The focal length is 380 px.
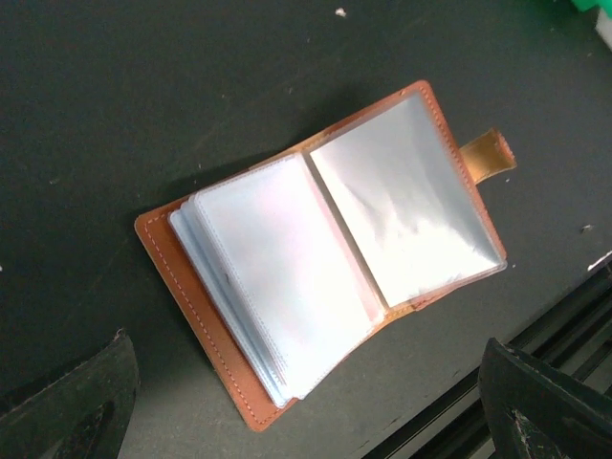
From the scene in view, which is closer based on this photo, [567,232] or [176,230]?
[176,230]

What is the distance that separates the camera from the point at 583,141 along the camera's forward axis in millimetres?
315

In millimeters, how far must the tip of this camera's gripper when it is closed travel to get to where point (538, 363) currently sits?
51

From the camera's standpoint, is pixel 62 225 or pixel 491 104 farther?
pixel 491 104

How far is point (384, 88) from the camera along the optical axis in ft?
0.735

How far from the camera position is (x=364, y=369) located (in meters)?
0.191

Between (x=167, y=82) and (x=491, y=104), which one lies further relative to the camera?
(x=491, y=104)

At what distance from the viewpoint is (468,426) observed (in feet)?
0.728

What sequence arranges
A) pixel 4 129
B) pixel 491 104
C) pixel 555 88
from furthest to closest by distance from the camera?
pixel 555 88 → pixel 491 104 → pixel 4 129

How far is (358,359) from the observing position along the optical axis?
0.190 m

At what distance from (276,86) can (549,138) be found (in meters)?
0.230

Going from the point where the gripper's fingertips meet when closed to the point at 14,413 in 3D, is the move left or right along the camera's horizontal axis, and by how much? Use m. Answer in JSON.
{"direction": "left", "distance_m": 0.047}

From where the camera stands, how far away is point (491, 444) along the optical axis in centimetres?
22.0

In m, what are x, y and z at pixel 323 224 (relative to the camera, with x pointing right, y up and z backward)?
(0.008, 0.004, -0.179)

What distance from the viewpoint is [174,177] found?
6.42 inches

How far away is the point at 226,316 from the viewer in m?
0.153

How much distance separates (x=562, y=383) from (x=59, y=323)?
15.5cm

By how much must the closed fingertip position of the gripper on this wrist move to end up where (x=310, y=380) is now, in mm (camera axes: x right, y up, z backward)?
(1, -28, -60)

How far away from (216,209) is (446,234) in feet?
0.342

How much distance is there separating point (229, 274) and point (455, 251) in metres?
0.104

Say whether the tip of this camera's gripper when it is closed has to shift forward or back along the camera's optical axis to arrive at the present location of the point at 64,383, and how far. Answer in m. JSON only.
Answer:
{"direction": "back", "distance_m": 0.027}

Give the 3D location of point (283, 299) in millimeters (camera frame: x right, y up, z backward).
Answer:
(-10, -28, -157)

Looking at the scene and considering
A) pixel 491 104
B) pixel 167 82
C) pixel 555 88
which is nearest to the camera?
pixel 167 82

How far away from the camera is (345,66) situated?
214 millimetres

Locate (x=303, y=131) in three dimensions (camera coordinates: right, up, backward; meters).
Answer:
(-0.002, 0.052, -0.195)

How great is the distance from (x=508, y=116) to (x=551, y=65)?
85 millimetres

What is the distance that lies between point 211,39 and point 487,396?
0.183m
